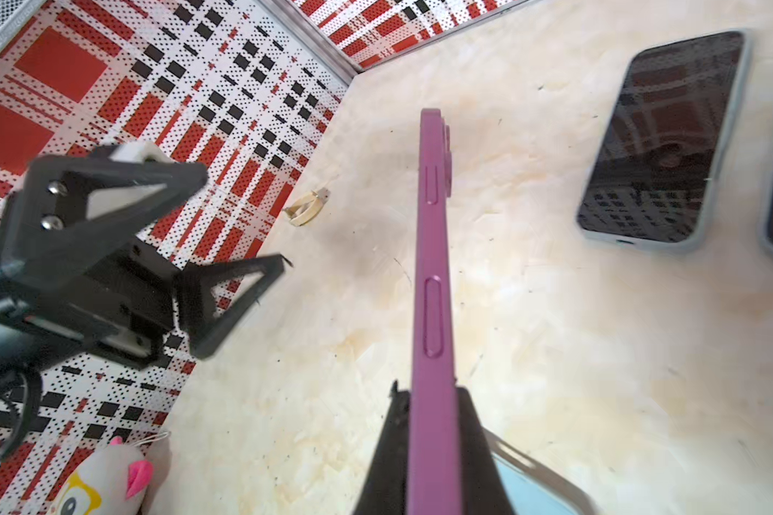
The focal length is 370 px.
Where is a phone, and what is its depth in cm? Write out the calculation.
Pixel: (647, 201)
Endpoints: (610, 119), (724, 148)
Apparent size = sqrt((724 - 610)**2 + (148 - 119)**2) = 118 px
Physical size ~ 7.2 cm
Distance from the camera = focal length * physical size / apparent size = 370 * 7.2 / 118 = 22.6 cm
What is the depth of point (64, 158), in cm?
18.1
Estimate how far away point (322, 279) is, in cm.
45.1
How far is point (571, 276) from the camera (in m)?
0.245
